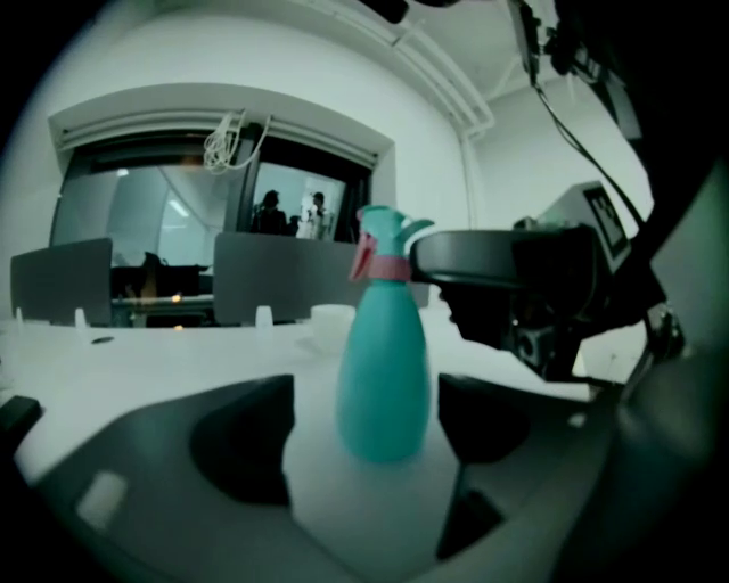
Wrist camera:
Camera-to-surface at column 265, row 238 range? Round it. ~40 cm.
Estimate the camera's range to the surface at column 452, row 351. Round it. ~31 cm.
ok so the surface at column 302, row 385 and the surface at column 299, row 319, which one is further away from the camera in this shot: The surface at column 299, row 319.
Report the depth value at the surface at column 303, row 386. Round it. ~19 cm.
